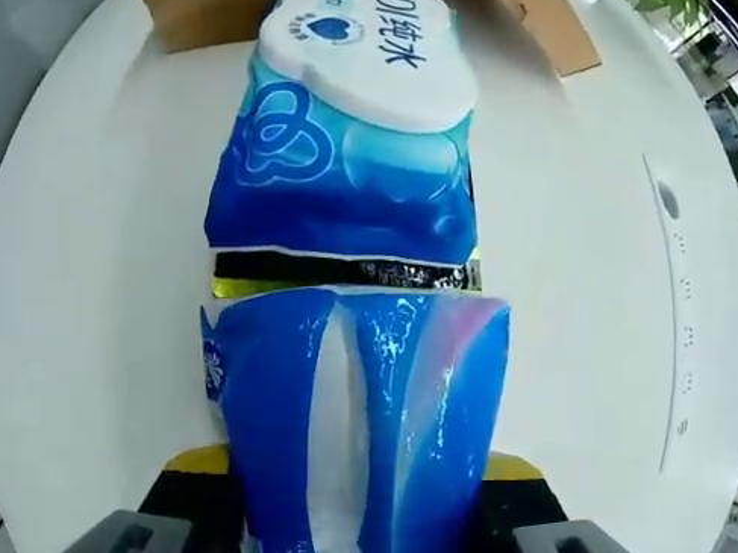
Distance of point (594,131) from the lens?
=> 7.6 inches or so.
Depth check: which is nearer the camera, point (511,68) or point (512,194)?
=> Point (512,194).
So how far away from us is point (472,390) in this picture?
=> About 3.0 inches.
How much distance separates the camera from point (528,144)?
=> I'd say 6.7 inches.
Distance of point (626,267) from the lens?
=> Depth: 6.7 inches.
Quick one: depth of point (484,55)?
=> Roughly 7.3 inches from the viewpoint.
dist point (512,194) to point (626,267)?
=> Roughly 4.2 inches in a straight line.
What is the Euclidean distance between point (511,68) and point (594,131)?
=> ~3.3 inches
